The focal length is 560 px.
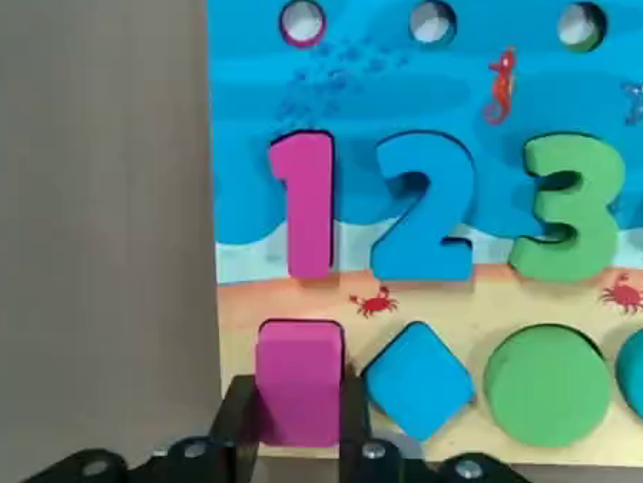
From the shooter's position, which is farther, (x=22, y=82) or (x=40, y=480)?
(x=22, y=82)

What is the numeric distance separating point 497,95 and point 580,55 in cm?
2.3

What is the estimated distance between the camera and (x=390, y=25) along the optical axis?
0.14 metres

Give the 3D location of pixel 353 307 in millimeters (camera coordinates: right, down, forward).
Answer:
(9, 18, 157)

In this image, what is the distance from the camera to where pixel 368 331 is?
159mm

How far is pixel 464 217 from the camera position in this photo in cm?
14.8

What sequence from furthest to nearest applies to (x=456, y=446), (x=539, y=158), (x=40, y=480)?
(x=456, y=446)
(x=539, y=158)
(x=40, y=480)

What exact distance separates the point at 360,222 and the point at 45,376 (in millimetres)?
108

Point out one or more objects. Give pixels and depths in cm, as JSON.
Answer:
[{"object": "blue diamond", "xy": [421, 379], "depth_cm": 15.6}]

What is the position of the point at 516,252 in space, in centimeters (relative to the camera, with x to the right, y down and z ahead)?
(5.2, 0.3, 14.8)

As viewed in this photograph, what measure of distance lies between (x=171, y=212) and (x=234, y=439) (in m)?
0.07

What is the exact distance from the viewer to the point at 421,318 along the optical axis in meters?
0.16

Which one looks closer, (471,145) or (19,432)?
(471,145)

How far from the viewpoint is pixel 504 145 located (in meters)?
0.14

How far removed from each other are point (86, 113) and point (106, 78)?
11 mm

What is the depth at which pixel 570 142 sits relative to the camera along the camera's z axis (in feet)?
0.45

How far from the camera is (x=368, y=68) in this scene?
0.14m

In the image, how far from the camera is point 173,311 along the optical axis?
165 mm
